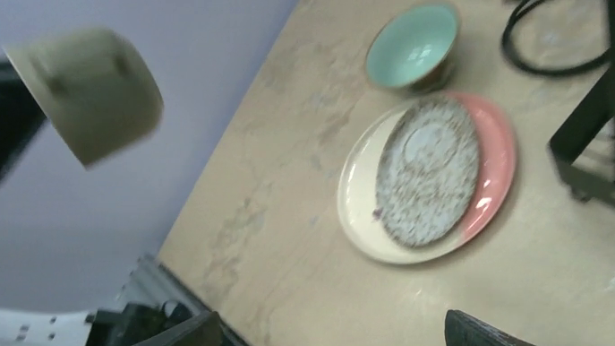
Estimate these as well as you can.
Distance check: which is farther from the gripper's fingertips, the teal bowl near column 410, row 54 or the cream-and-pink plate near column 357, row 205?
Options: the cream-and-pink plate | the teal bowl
the teal bowl
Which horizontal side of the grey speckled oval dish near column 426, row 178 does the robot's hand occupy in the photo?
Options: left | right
left
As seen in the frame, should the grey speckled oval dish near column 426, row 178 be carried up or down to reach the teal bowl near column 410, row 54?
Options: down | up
up
